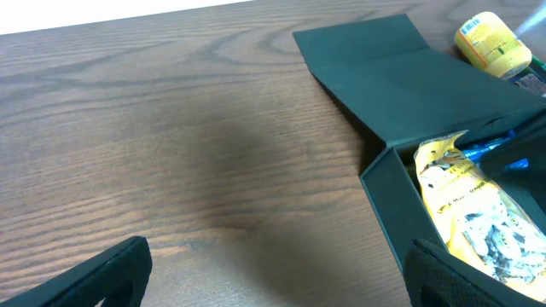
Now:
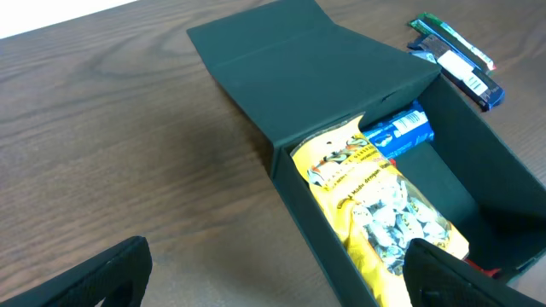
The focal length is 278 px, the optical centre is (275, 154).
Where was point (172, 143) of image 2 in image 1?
[272, 128]
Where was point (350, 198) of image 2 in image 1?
[449, 205]
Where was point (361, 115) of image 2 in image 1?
[463, 133]
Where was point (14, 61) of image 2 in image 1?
[149, 36]
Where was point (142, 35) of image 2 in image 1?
[254, 30]
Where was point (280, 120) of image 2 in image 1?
[389, 123]
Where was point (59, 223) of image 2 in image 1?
[169, 177]
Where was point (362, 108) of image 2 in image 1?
[467, 126]
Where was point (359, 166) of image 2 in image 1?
[463, 176]
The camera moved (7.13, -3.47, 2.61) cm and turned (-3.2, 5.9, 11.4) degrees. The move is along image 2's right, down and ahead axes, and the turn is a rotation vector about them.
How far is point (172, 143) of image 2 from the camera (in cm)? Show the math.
Match in image 1: (272, 128)
Lens distortion: small
With the camera's turn undone = (272, 128) rotated by (3.2, -5.9, -11.4) degrees = (237, 116)
Shift in x = 237 − 172 = 65 px
Pixels from centre = 237 − 275 = -38 px
Depth = (focal length × move right − pixels from centre × move ahead) / shift = (278 × 7.13 − (-38) × 2.61) / 65 = (1982.14 − (-99.18)) / 65 = 2081.32 / 65 = 32.0 cm
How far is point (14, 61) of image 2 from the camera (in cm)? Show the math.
Match in image 1: (149, 36)
Lens distortion: small
With the camera's turn undone = (149, 36) rotated by (3.2, -5.9, -11.4) degrees = (84, 42)
Shift in x = 84 − 14 = 70 px
Pixels from centre = 84 − 275 = -191 px
Depth = (focal length × move right − pixels from centre × move ahead) / shift = (278 × 7.13 − (-191) × 2.61) / 70 = (1982.14 − (-498.51)) / 70 = 2480.65 / 70 = 35.4 cm
